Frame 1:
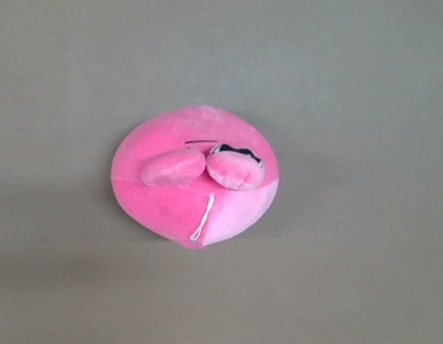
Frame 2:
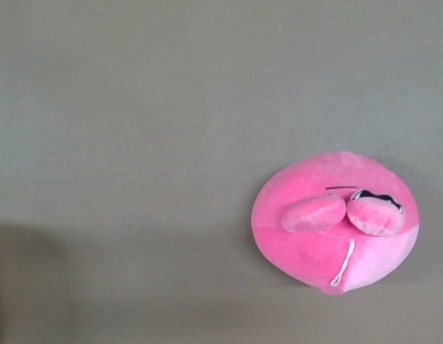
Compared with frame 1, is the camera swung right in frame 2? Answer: No
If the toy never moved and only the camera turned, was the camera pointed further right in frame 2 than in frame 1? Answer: No
